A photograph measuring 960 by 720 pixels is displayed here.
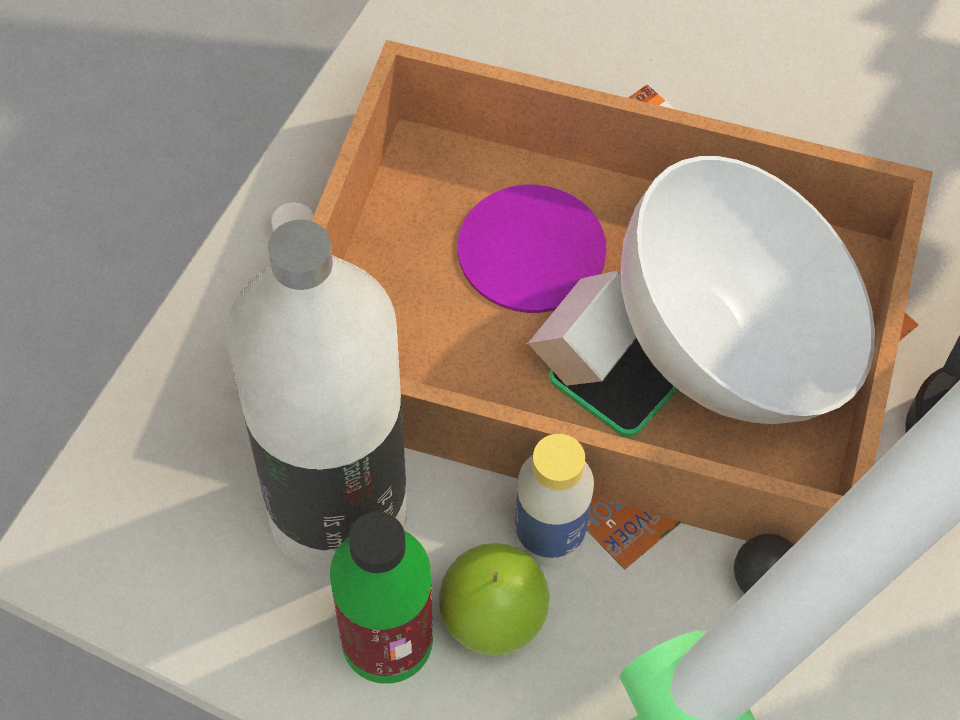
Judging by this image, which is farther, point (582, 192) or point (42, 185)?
point (42, 185)

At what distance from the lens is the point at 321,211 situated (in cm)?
110.0

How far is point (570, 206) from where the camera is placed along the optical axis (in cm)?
118.6

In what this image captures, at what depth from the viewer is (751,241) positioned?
1132 millimetres

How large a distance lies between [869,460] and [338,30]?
138.4 cm

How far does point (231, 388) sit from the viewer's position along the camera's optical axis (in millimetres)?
1121

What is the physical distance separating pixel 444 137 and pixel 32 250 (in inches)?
39.21

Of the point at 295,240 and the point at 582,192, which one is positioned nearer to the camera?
the point at 295,240

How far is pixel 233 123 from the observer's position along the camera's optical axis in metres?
2.16

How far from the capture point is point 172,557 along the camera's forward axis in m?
1.06

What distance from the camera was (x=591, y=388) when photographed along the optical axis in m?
1.11

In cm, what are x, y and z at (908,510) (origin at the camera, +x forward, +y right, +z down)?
(69.4, 17.5, 6.2)

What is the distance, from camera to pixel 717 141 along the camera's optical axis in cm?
114.3

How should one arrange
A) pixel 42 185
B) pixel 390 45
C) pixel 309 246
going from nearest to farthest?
pixel 309 246 → pixel 390 45 → pixel 42 185

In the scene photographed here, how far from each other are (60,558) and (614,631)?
34.8 centimetres

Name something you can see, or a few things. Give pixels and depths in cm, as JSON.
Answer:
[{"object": "bowl", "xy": [745, 294], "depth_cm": 113.4}]

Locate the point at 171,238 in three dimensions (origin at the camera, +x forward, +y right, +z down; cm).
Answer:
(207.8, -37.8, -14.9)

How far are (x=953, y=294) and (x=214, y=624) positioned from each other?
1.786 feet
